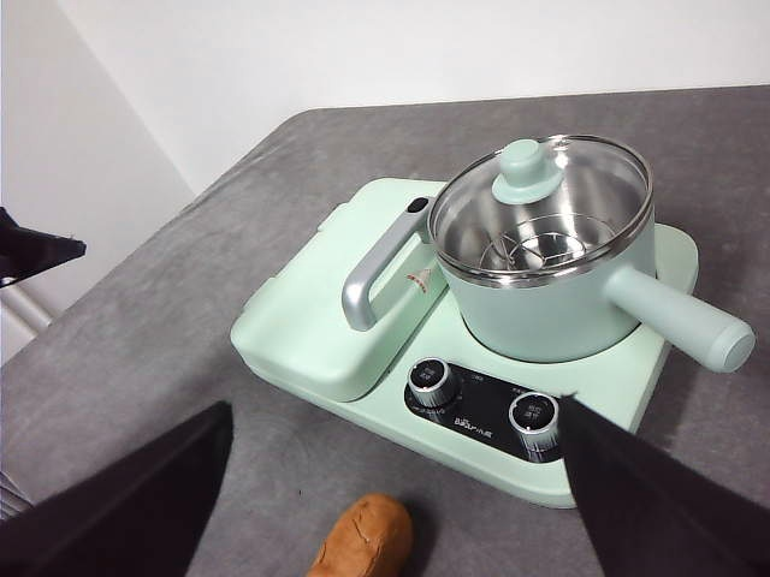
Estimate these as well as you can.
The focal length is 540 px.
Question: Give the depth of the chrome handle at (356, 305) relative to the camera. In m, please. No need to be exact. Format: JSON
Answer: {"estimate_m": 0.43}

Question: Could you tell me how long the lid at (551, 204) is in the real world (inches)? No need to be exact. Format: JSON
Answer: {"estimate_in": 6}

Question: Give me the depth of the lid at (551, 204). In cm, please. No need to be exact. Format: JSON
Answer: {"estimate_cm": 40}

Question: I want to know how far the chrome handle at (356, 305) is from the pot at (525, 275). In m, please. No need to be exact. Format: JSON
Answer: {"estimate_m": 0.15}

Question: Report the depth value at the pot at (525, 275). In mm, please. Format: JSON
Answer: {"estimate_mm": 346}

